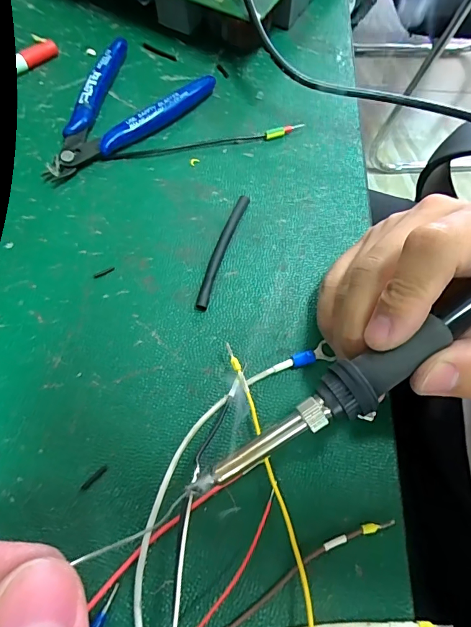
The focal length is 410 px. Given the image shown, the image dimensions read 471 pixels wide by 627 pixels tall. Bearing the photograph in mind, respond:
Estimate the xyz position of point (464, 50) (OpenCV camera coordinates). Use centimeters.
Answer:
(86.4, -99.3, 155.8)

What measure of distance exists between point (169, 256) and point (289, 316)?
0.074 m

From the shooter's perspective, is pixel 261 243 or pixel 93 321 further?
pixel 261 243

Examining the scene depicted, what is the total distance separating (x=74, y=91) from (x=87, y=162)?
0.067 m

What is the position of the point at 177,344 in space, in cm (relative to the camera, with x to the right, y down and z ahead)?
(-2.9, 1.6, 20.9)

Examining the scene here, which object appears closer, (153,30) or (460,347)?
(460,347)

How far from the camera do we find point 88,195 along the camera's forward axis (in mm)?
244

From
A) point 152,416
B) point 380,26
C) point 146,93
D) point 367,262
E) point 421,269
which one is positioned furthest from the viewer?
point 380,26

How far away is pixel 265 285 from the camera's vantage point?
22.6 centimetres

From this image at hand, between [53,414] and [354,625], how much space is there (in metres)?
0.154

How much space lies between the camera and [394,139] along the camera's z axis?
1418 mm

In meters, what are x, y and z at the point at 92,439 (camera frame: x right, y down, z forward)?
(-0.065, 0.057, 0.188)

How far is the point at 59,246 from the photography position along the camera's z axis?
0.229m

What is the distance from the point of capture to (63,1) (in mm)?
320

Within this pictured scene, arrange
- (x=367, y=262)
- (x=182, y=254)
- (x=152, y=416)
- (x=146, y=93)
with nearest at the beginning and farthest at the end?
(x=367, y=262) → (x=152, y=416) → (x=182, y=254) → (x=146, y=93)

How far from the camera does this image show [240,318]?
21.7 cm

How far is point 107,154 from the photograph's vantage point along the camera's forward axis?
251 mm

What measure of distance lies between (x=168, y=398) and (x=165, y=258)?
3.08 inches

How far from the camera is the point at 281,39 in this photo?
0.979 feet

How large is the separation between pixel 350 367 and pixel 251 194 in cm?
13.5

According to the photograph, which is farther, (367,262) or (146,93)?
(146,93)

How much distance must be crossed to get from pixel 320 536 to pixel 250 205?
176mm

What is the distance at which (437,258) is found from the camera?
14.2 centimetres
